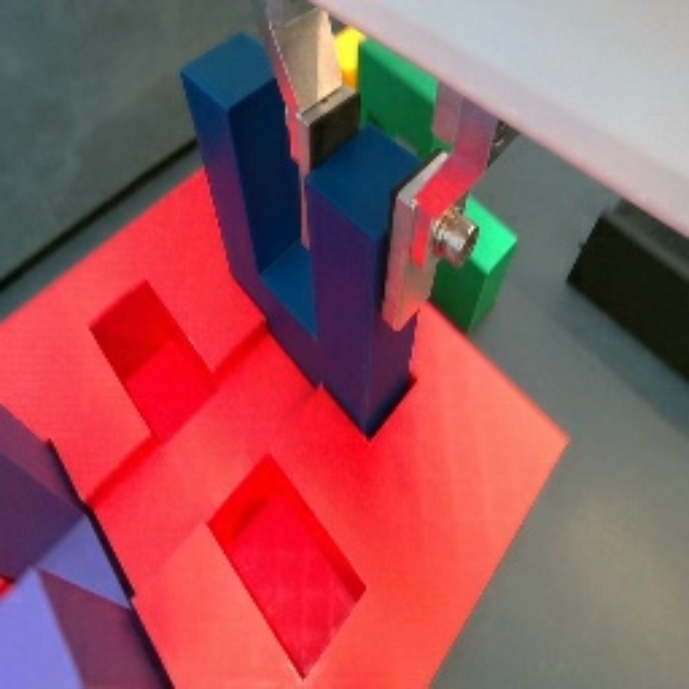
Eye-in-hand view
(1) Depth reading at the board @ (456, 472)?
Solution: 0.182 m.
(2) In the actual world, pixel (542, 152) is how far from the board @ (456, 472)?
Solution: 0.263 m.
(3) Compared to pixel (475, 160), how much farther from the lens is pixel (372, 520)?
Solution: 0.070 m.
